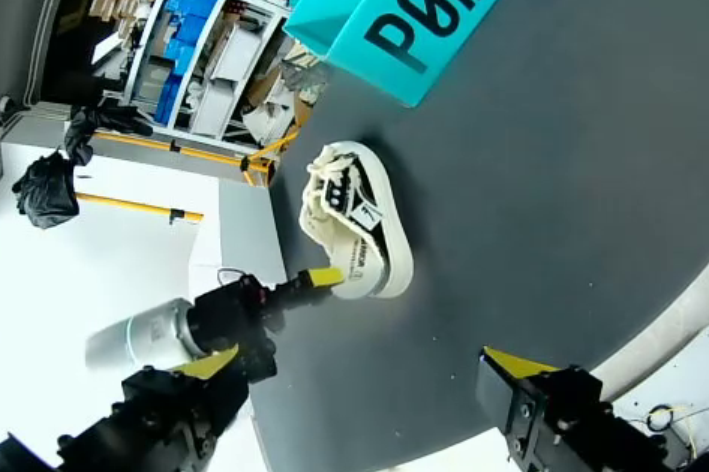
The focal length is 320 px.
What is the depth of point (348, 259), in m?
0.377
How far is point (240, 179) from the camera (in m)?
2.303
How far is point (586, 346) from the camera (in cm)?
21.6
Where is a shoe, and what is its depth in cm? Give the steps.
Pixel: (350, 213)
Opposite edges: (310, 237), (396, 210)
Size in pixels = √((396 − 310)² + (237 − 210)²) = 90 px
Real size ≈ 11.3 cm
Depth = focal length × real size / size in pixels = 320 × 11.3 / 90 = 40.2 cm
